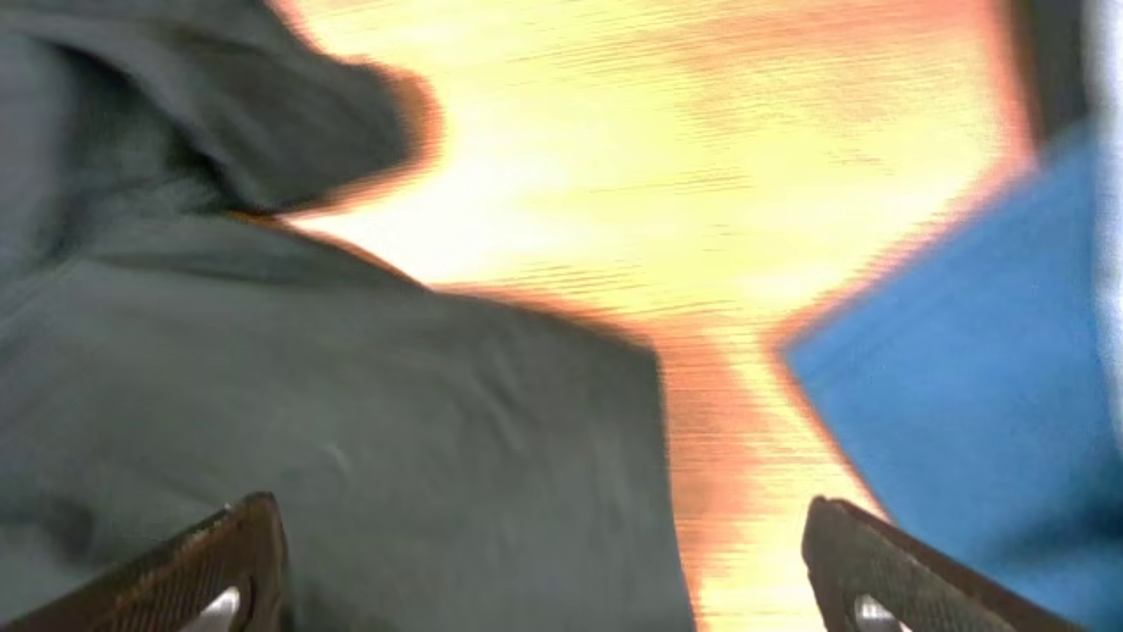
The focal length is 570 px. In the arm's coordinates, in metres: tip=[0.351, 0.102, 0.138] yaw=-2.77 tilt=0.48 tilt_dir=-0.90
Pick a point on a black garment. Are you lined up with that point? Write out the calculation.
Black garment: pixel (232, 366)
Going straight down, the gripper lands at: (610, 407)
Gap right in the picture ~ -0.177 m
Gap up in the picture ~ 0.014 m
Picture right, in the arm's axes = (cos(yaw), sin(yaw)) = (cos(-2.77), sin(-2.77)) = (-0.932, -0.363)
Picture up, in the arm's axes = (-sin(yaw), cos(yaw)) = (0.363, -0.932)
Move = gap right * picture right + gap up * picture up = -0.177 * (-0.932, -0.363) + 0.014 * (0.363, -0.932) = (0.170, 0.051) m
Goal = tip + move = (0.351, 0.102) + (0.170, 0.051) = (0.521, 0.153) m
Distance to move = sqrt(0.170**2 + 0.051**2) = 0.177 m
Lined up (within 0.02 m)? 0.177 >= 0.02, so no
